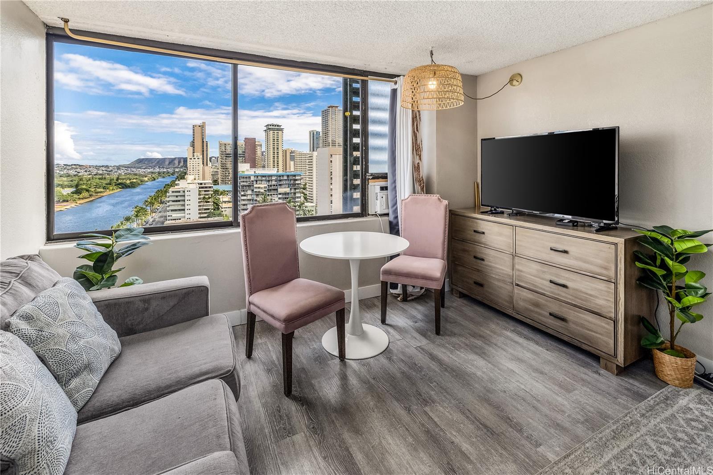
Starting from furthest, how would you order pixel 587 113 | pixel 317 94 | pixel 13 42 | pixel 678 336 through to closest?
1. pixel 317 94
2. pixel 587 113
3. pixel 678 336
4. pixel 13 42

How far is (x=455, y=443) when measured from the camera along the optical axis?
1.71 metres

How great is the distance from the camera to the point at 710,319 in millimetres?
2242

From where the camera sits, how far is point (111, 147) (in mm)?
2727

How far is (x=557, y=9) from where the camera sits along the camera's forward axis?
2211 mm

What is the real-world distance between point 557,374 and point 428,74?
2.17 meters

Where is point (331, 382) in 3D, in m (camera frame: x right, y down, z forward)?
(-0.16, 0.91, 2.22)

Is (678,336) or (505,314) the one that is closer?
(678,336)

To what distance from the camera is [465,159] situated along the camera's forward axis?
3.83 metres

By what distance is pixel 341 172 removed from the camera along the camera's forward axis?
363cm

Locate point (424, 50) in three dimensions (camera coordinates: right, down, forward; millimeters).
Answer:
(568, -1564, 2934)

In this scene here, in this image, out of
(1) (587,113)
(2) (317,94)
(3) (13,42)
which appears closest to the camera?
(3) (13,42)

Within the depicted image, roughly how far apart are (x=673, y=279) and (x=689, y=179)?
2.28 ft

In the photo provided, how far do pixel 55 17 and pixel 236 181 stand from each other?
1.55 m

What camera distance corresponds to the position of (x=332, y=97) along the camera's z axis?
354 cm

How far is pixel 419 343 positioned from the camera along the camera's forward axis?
106 inches

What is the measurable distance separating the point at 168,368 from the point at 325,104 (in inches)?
111

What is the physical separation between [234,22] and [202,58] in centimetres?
58

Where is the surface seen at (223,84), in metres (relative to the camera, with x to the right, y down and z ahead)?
(-1.15, -1.32, 3.03)

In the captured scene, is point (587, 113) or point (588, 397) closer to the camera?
point (588, 397)

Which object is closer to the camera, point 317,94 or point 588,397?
point 588,397

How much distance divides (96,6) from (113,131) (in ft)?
2.84

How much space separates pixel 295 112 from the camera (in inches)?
134
